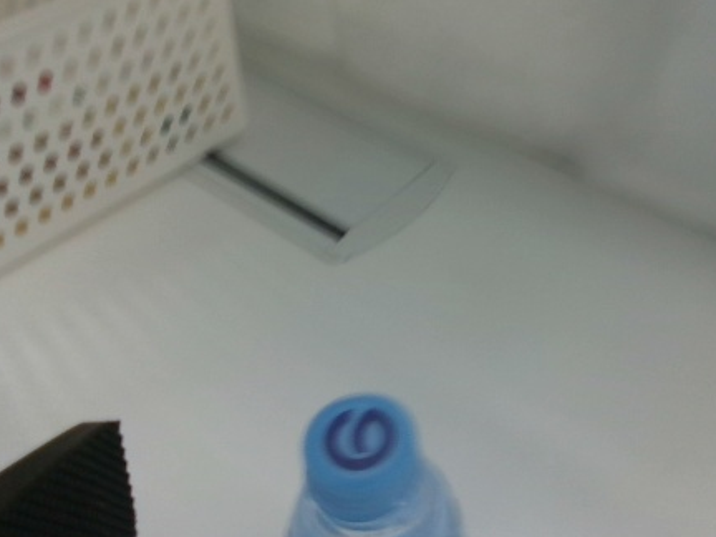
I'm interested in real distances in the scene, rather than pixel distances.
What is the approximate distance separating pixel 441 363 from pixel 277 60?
33.2 centimetres

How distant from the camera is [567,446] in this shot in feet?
1.17

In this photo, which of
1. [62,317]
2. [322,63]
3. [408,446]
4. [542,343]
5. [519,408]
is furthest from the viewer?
[322,63]

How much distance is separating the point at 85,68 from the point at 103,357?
0.522ft

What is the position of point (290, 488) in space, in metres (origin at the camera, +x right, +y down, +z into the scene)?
(-0.031, 0.103, 0.355)

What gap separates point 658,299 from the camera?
419 mm

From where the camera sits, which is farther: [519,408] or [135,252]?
[135,252]

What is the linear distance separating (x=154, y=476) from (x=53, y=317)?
130 millimetres

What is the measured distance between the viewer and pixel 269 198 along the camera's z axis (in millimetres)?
501

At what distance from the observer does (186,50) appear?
472mm

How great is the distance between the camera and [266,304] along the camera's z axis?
1.427 ft

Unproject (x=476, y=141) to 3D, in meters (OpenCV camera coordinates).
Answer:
(0.085, -0.091, 0.533)

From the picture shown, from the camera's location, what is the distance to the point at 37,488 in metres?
0.10

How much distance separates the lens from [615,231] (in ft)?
1.51

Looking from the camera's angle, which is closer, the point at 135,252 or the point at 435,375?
the point at 435,375

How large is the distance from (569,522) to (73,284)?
31.1 centimetres

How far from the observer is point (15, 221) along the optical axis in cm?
45.3

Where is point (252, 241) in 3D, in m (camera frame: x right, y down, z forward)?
(-0.066, -0.017, 0.474)

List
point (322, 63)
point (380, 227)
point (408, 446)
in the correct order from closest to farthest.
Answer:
point (408, 446), point (380, 227), point (322, 63)

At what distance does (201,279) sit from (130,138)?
103 mm

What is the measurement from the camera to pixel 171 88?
0.48 metres

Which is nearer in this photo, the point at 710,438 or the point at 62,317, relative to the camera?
the point at 710,438

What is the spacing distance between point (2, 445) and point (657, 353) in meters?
0.34
